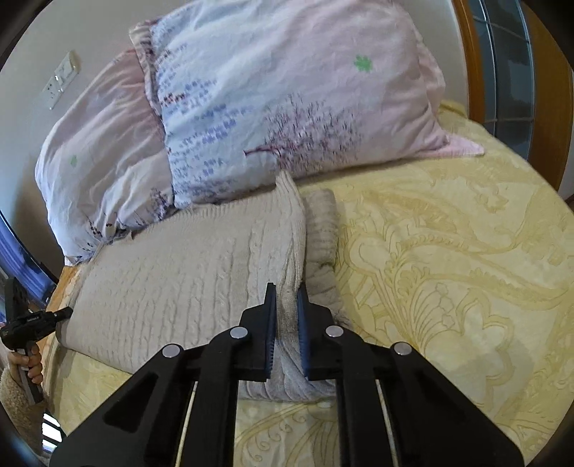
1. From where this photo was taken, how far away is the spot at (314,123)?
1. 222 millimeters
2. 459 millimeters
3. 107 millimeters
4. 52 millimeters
1. 222 millimeters
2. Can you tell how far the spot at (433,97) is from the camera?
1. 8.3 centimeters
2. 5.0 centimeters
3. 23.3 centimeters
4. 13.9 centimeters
3. 23.3 centimeters
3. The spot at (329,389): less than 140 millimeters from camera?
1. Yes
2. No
1. Yes
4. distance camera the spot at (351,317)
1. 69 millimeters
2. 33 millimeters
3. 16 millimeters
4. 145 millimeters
4. 145 millimeters
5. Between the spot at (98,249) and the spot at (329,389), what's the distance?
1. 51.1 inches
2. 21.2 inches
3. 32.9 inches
2. 21.2 inches
